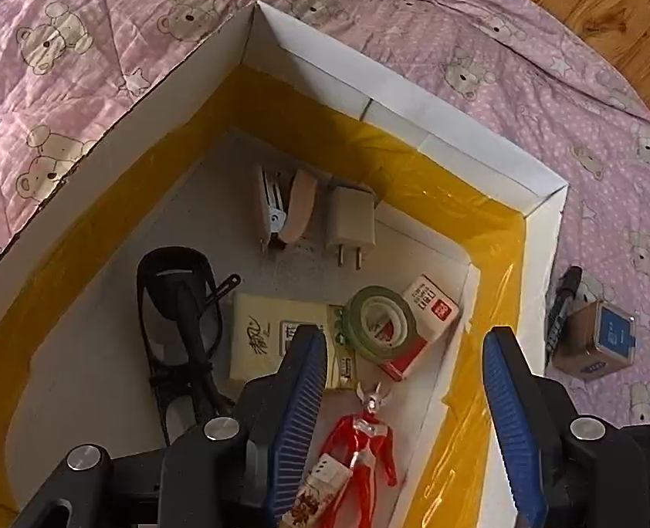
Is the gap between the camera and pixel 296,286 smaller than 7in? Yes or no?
no
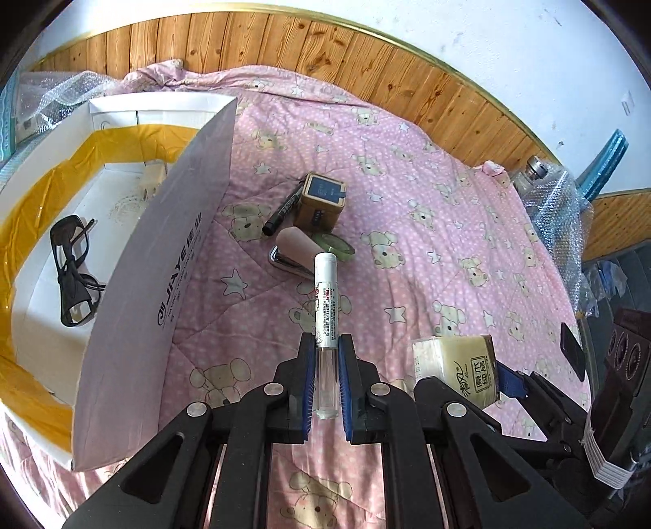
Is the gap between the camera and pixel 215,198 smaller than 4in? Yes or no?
no
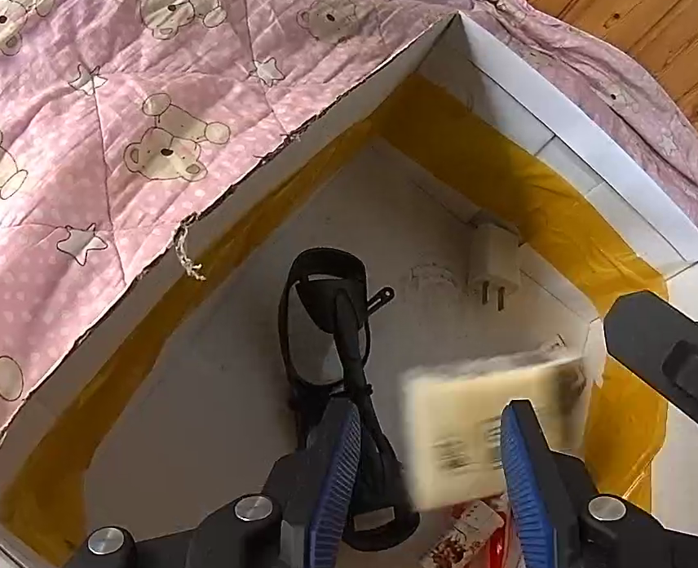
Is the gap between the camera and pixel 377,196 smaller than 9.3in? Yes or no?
no
